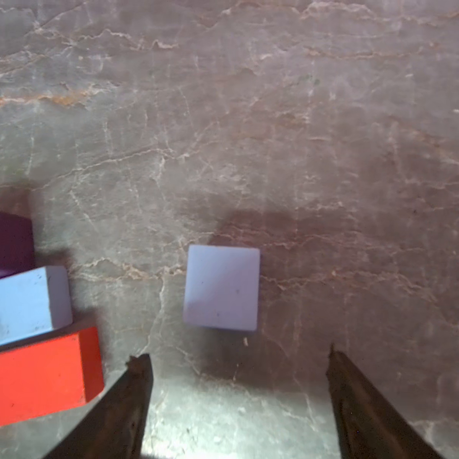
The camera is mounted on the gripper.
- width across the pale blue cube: 0.030 m
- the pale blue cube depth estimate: 0.103 m
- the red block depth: 0.117 m
